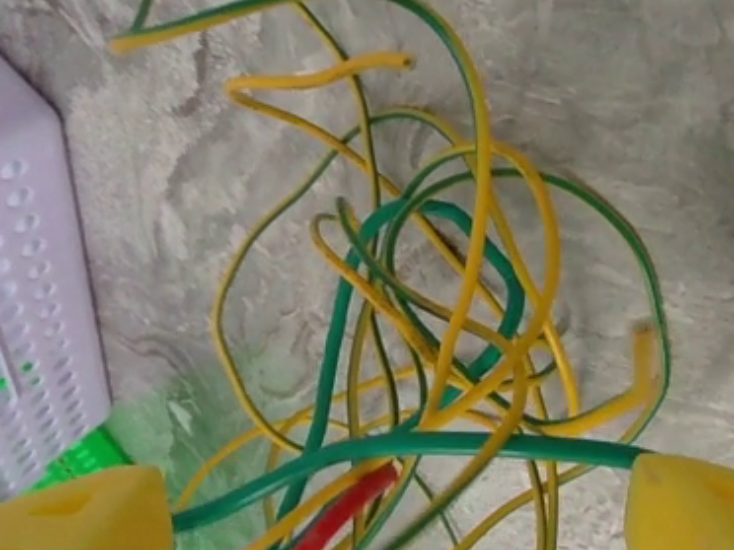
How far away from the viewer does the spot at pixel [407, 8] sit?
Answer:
129 mm
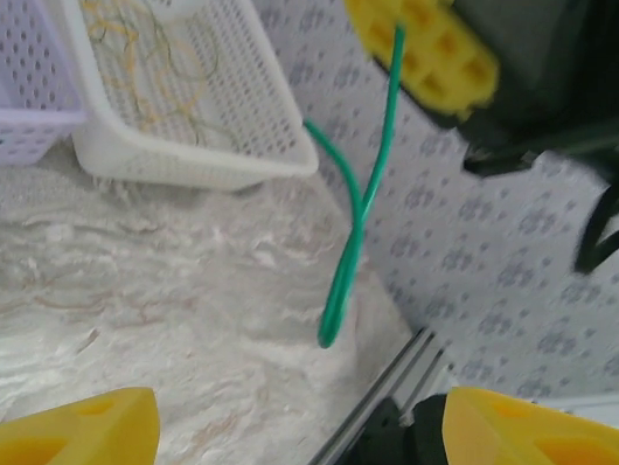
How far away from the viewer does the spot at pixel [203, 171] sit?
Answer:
438 mm
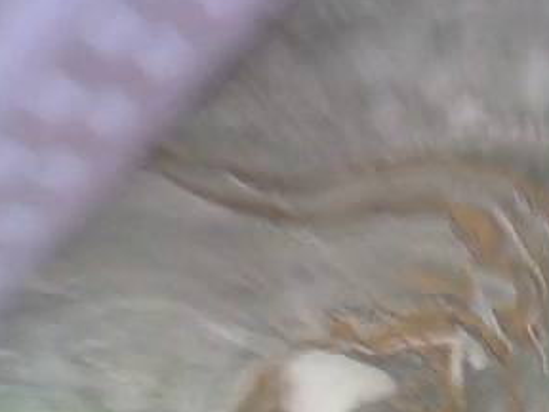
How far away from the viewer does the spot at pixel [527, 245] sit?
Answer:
128 mm
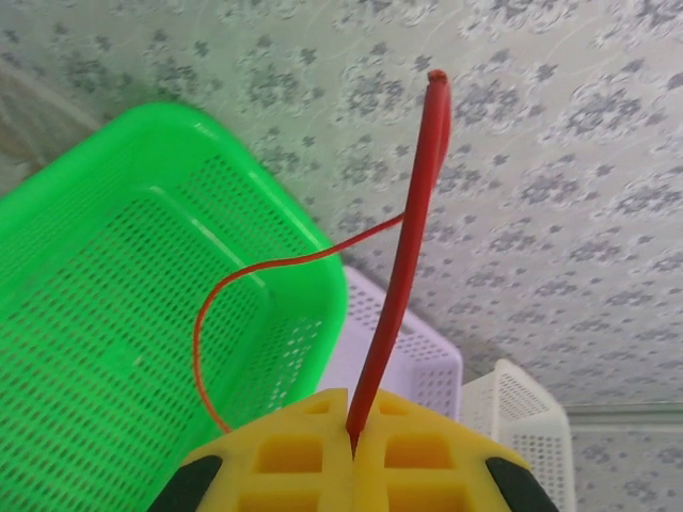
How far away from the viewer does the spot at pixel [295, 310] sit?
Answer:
456 mm
